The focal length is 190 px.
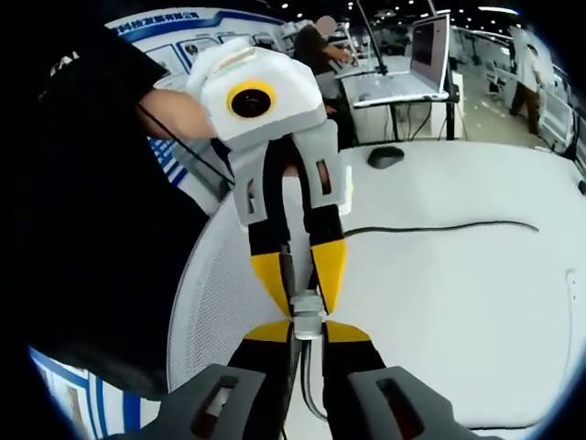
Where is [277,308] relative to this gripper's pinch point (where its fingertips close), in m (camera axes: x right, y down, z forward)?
(-0.042, 0.073, 0.180)

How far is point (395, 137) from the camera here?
53.83 inches

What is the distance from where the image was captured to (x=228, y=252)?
279mm

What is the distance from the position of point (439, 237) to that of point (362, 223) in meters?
0.149

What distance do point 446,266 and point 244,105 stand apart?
328 millimetres

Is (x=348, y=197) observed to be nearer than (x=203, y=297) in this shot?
Yes

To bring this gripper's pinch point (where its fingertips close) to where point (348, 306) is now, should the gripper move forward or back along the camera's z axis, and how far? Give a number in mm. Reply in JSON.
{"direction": "forward", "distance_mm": 145}

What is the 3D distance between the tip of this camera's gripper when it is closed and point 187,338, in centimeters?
16.9

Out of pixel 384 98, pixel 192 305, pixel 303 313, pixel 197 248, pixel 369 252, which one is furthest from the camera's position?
pixel 384 98

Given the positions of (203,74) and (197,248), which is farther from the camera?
(197,248)

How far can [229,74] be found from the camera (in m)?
0.072

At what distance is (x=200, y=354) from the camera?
180mm

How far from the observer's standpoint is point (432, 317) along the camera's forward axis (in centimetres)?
20.7

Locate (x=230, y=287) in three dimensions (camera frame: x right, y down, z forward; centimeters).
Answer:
(-10.4, 8.7, 26.4)

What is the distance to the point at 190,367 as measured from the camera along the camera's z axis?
159mm

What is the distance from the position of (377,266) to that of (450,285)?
5.07 inches

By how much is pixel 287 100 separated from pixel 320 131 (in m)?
0.038

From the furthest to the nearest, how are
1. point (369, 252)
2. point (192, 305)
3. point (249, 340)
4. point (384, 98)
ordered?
point (384, 98), point (369, 252), point (192, 305), point (249, 340)

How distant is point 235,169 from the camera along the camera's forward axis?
13.8 centimetres

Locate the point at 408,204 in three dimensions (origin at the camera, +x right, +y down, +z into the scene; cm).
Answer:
(21.1, -4.5, 33.6)

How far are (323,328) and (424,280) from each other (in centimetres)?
22.8

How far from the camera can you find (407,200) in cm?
34.3

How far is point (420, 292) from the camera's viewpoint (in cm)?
23.6

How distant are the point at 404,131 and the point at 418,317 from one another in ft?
6.608

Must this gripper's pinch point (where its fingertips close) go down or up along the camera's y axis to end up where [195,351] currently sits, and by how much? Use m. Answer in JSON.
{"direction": "down", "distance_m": 0.090}

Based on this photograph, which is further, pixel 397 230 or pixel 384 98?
pixel 384 98

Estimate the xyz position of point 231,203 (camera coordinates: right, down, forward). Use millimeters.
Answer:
(-112, -40, 298)
